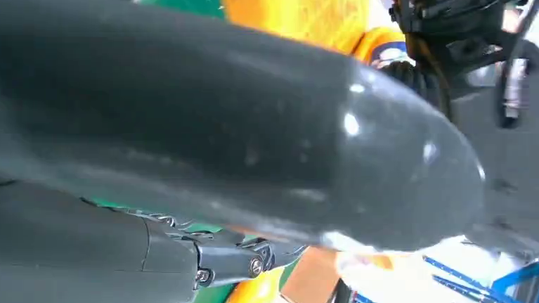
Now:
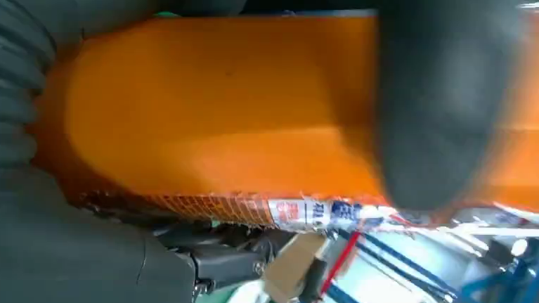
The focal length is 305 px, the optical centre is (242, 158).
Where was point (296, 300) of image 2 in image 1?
out of view
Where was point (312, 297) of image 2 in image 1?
out of view
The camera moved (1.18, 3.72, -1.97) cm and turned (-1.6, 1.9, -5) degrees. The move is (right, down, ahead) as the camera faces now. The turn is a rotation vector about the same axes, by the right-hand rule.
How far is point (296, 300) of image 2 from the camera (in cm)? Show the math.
In image 1: out of view, so can't triangulate
Estimated depth ≈ 92.0 cm
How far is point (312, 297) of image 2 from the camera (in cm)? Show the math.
In image 1: out of view, so can't triangulate
Estimated depth ≈ 90.7 cm
